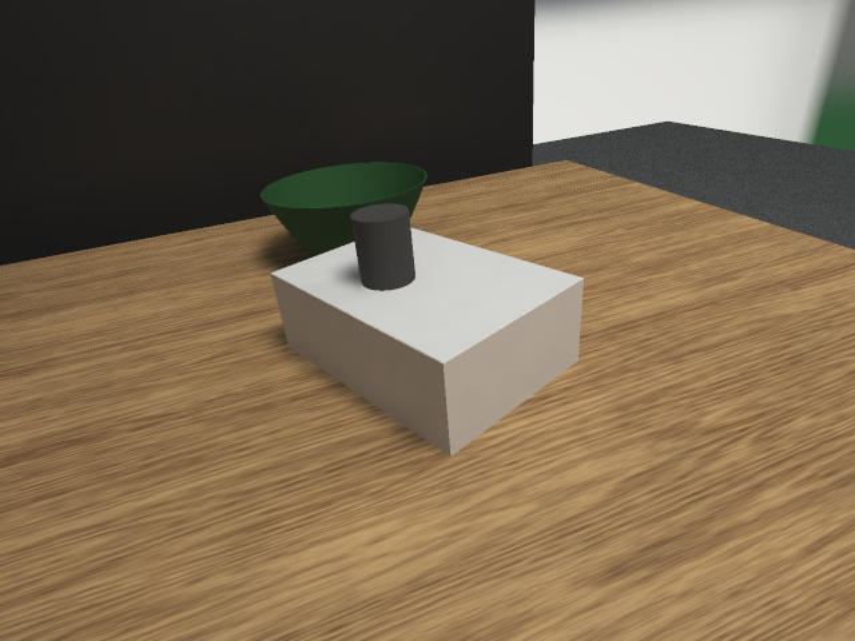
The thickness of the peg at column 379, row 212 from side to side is 34 mm.
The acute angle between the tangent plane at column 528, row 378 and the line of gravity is 0°.
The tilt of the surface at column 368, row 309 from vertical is 90°.
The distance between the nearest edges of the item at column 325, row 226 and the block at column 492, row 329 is 39 mm.
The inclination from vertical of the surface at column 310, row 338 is 0°.
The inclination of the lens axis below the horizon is 29°.
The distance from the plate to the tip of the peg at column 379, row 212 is 42 mm.
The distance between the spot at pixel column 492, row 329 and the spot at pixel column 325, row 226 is 237 mm.
